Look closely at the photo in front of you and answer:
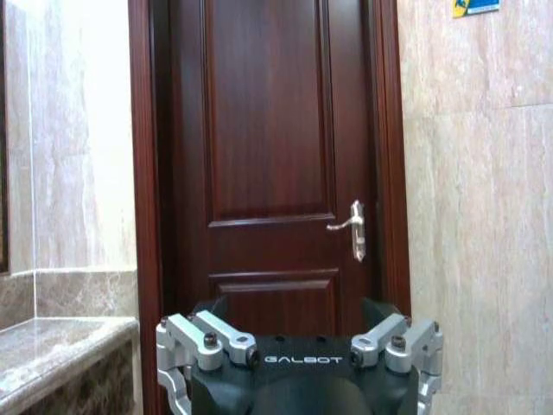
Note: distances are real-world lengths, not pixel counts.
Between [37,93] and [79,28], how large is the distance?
8.57 inches

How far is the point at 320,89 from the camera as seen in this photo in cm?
90.7

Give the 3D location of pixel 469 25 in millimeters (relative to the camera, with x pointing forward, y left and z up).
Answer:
(768, -528, 386)

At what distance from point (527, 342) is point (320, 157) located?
668 millimetres

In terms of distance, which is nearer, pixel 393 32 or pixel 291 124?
pixel 393 32

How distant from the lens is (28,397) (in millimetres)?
520

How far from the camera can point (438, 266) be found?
30.00 inches

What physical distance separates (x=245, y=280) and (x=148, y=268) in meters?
0.302

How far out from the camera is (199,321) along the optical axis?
0.155 meters

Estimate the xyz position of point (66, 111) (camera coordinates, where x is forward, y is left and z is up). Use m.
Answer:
(0.942, 0.714, 0.252)

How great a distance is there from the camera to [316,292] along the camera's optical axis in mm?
900

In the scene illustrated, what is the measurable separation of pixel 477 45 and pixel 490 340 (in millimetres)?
599

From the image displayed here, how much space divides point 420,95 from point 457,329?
491 millimetres

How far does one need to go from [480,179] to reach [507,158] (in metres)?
0.079

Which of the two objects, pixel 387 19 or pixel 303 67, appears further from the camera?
pixel 303 67

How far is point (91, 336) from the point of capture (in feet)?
2.432

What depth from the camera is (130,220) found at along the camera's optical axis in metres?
0.894

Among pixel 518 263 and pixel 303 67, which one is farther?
pixel 303 67

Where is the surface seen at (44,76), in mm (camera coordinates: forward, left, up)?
(953, 798, 345)

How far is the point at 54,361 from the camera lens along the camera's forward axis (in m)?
0.611

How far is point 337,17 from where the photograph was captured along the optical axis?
898 mm
